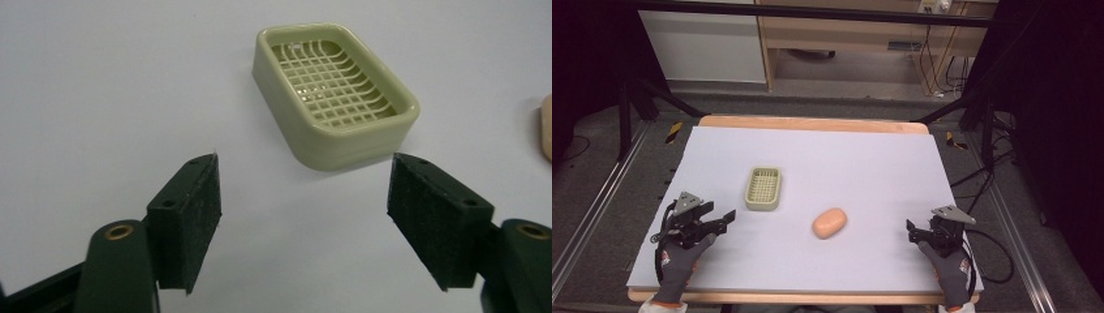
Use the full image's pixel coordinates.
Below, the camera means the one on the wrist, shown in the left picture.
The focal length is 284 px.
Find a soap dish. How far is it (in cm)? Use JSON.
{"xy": [335, 94], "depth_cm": 21.1}
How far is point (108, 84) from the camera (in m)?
0.214
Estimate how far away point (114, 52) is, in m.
0.238
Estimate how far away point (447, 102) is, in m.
0.247
